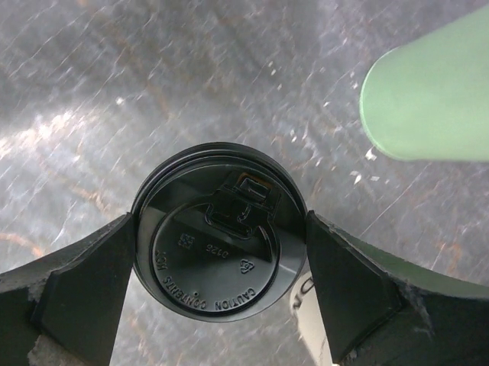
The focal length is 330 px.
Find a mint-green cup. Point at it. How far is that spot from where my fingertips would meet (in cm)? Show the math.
Where the fingertips would meet: pixel (220, 221), depth ≈ 15.0 cm
Mint-green cup: pixel (455, 91), depth ≈ 20.1 cm
Forward = object depth − fingertip depth = 20.1 − 15.0 = 5.1 cm
Right of the fingertips ≈ 14.4 cm
Down from the fingertips ≈ -7.4 cm
Straight-line distance = √(forward² + right² + down²) = √(5.1² + 14.4² + (-7.4)²) = 17.0 cm
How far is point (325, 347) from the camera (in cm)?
22.0
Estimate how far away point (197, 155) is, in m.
0.14
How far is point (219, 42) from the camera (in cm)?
27.8
